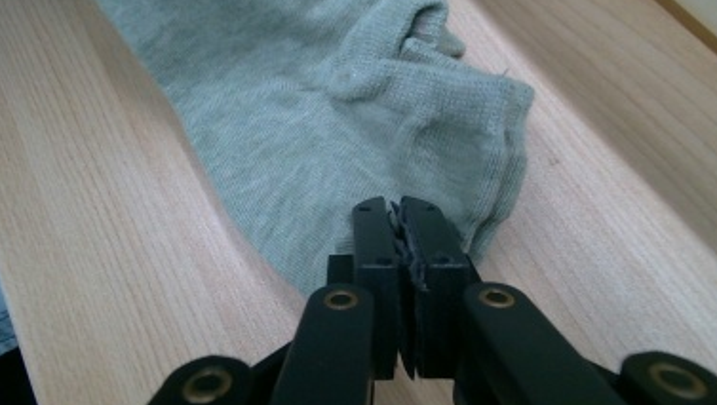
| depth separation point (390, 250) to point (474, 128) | 2.4 cm. |
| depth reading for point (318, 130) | 11.0 cm. |
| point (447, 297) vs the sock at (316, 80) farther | The sock at (316, 80). |
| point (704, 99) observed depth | 11.7 cm. |
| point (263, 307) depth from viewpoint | 11.4 cm. |
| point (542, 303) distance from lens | 10.7 cm. |
